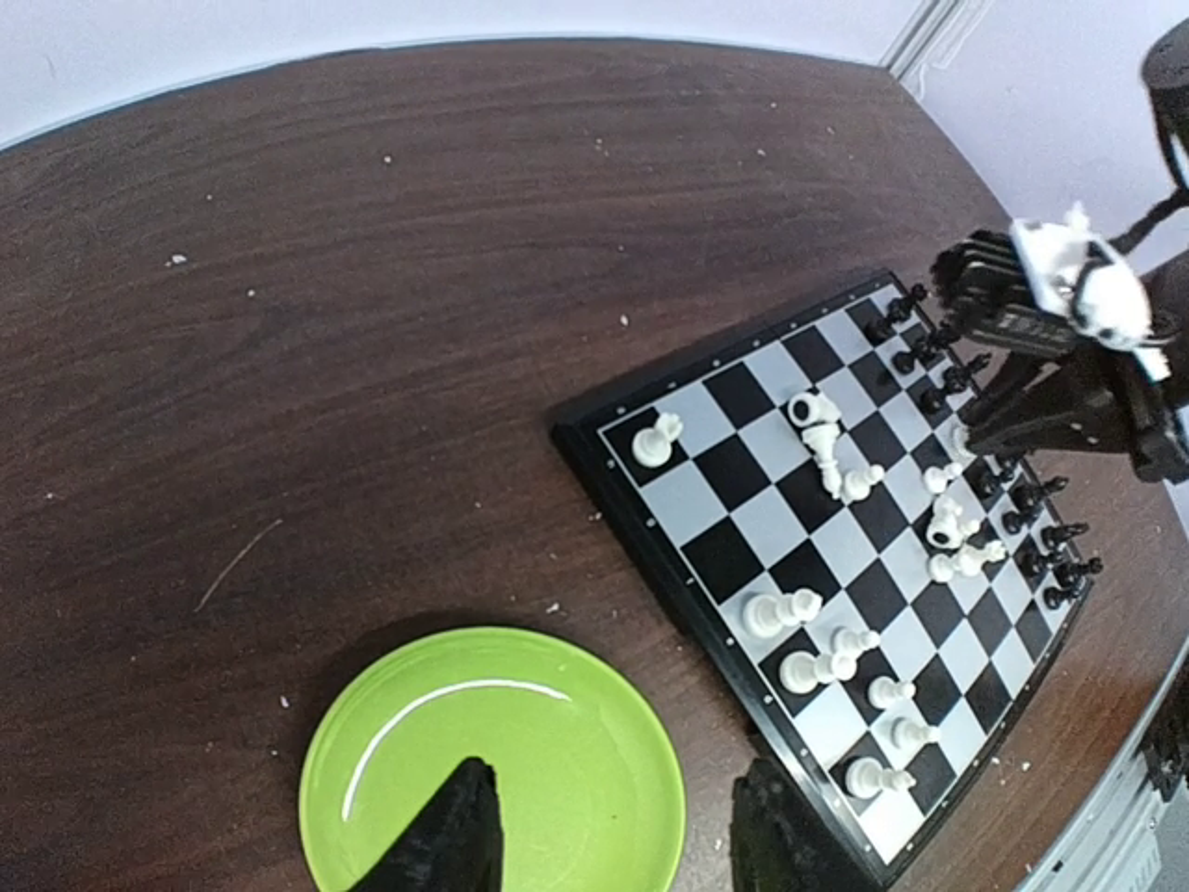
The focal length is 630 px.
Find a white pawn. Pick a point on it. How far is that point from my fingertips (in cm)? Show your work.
Where the fingertips would meet: at (618, 787), depth ≈ 9.3 cm
White pawn: at (654, 441), depth ≈ 28.5 cm
Forward = object depth − fingertip depth = 28.5 − 9.3 = 19.2 cm
Right of the fingertips ≈ 1.9 cm
Down from the fingertips ≈ -6.3 cm
Total distance = √(forward² + right² + down²) = √(19.2² + 1.9² + (-6.3)²) = 20.3 cm
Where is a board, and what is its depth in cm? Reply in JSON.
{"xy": [736, 521], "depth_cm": 28.7}
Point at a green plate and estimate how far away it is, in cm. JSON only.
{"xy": [580, 753], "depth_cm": 23.9}
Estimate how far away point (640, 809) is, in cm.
23.3
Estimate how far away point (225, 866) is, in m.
0.182
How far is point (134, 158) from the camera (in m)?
0.286
